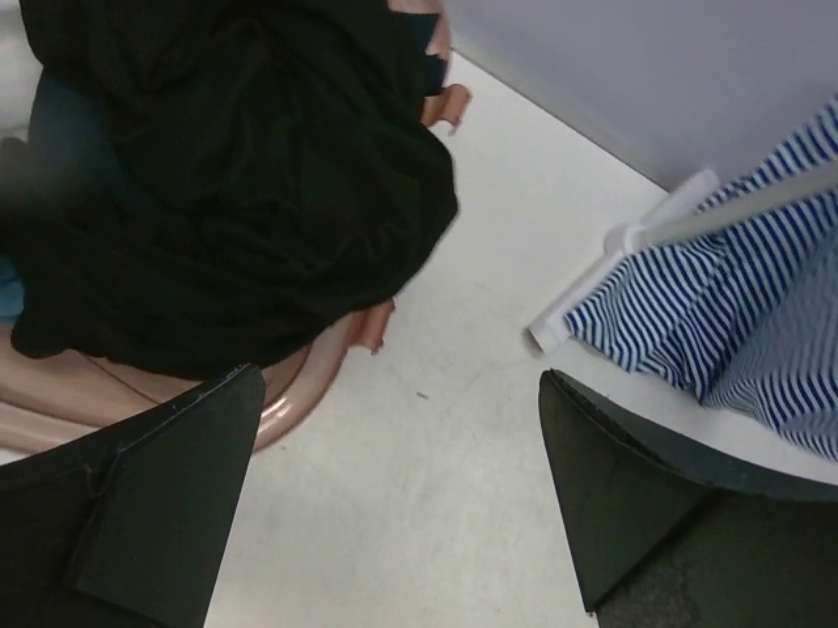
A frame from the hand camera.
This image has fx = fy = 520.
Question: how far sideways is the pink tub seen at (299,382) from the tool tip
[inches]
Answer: 2.7in to the left

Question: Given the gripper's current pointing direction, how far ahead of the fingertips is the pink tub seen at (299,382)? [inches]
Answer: roughly 3.4in

